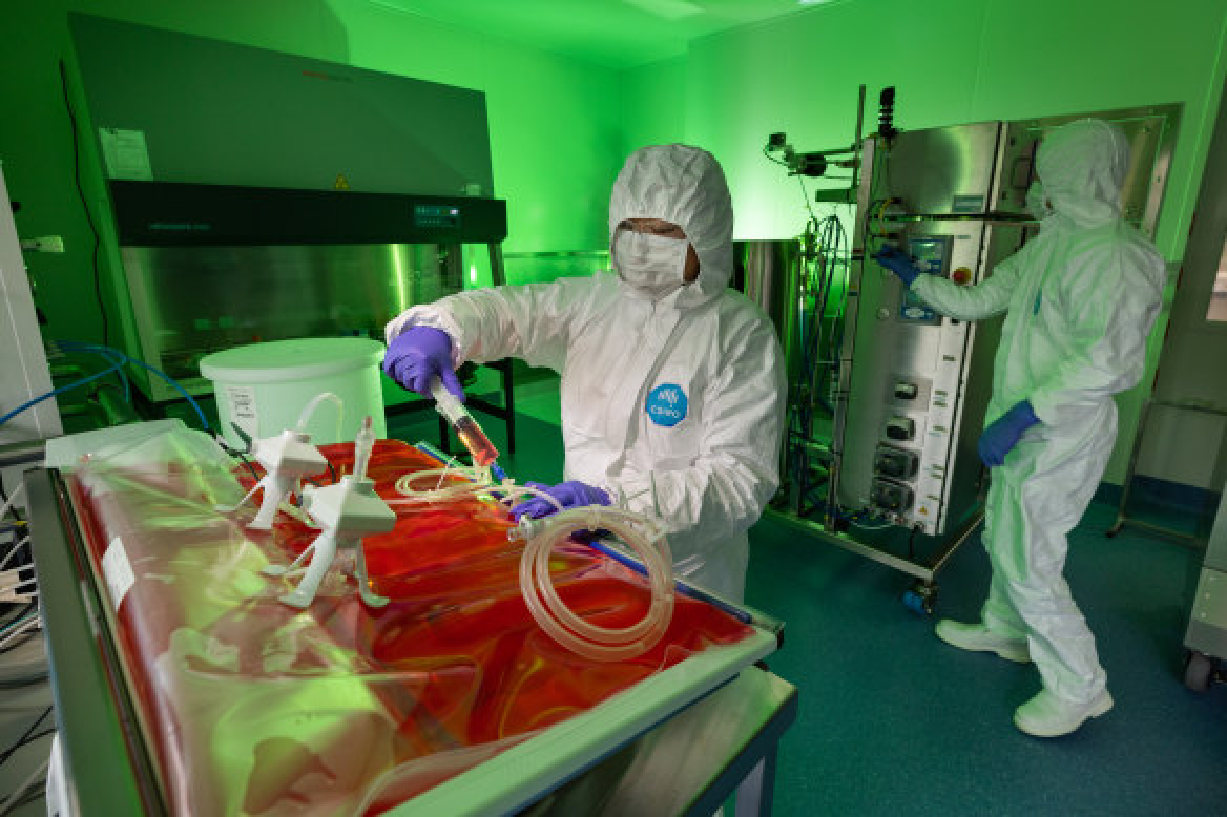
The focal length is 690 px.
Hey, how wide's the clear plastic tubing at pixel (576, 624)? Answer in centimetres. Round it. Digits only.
19

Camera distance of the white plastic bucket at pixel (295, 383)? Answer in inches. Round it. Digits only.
48

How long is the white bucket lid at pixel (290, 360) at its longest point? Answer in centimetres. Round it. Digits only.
33

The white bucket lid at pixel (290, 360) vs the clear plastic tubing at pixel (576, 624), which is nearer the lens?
clear plastic tubing

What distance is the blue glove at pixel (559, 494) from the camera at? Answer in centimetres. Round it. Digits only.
107

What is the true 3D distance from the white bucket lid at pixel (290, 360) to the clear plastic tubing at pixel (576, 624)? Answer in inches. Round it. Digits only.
32

